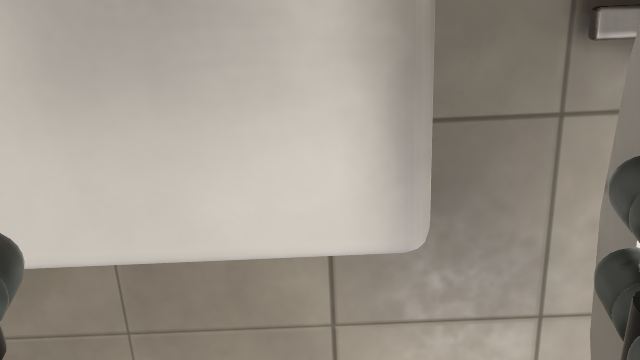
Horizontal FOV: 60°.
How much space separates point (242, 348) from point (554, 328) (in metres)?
0.612

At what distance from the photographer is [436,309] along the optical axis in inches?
42.02

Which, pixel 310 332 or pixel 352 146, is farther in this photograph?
pixel 310 332

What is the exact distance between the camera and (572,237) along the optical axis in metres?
1.016

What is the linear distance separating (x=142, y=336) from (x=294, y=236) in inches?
29.20

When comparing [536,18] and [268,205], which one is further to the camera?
[536,18]

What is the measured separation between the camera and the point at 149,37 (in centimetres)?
41.5

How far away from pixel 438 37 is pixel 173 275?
635mm

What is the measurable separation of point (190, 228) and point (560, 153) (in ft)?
2.377

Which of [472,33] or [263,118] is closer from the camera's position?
[263,118]

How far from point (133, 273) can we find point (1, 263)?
97.5 centimetres

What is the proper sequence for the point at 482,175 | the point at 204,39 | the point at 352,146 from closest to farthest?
the point at 204,39
the point at 352,146
the point at 482,175

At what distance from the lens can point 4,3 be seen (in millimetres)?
406

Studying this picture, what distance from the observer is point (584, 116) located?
938 mm

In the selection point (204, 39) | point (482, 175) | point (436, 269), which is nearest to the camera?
point (204, 39)

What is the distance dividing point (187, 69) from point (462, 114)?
2.023ft

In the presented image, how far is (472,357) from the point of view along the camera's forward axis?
1.106 meters

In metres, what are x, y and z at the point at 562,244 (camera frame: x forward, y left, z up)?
(1.020, -0.445, -0.118)

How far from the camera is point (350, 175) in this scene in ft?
1.486

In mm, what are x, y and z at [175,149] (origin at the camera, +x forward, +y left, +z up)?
(445, 116, 24)

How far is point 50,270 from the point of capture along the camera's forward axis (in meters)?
1.036

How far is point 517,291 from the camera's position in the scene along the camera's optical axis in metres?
1.054

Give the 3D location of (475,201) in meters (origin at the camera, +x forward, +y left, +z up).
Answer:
(0.991, -0.277, -0.038)
